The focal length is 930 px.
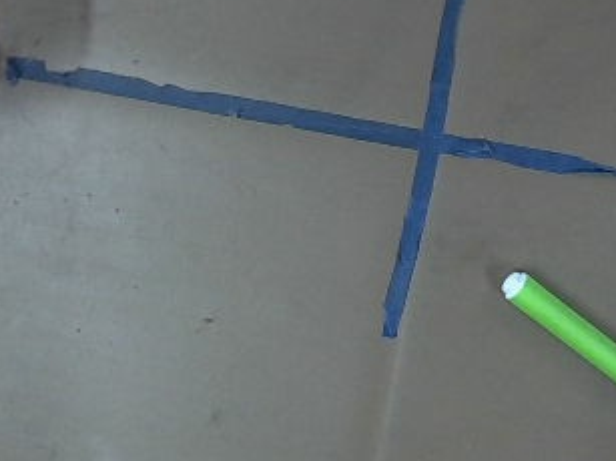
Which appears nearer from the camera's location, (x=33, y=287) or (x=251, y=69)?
(x=251, y=69)

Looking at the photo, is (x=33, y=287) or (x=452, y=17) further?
(x=33, y=287)

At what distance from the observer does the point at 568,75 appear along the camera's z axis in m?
0.434

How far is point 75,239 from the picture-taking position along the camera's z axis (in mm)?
477

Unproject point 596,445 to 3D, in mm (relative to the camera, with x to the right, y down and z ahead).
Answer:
(149, 112, 469)

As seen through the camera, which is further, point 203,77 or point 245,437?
point 245,437

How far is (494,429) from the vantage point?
0.473 meters

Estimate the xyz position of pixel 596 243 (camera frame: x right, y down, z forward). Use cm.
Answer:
(14.2, 0.6, 44.8)

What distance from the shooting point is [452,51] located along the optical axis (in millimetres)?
438

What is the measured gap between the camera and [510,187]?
17.61 inches

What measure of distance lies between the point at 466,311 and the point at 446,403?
1.98 inches

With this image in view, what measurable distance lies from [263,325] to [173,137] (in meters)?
0.105

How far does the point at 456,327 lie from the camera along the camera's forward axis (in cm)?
46.4

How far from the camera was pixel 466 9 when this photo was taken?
0.433 meters

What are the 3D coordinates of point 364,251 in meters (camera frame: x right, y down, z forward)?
(0.028, 0.011, 0.462)

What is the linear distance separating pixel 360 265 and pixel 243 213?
0.063 m

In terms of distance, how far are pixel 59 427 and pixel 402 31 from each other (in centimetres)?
27.1

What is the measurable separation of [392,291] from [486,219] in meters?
0.059

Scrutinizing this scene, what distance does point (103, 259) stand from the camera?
0.477 metres

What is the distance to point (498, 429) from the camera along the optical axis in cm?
47.3

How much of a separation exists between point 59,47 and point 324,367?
20.5cm
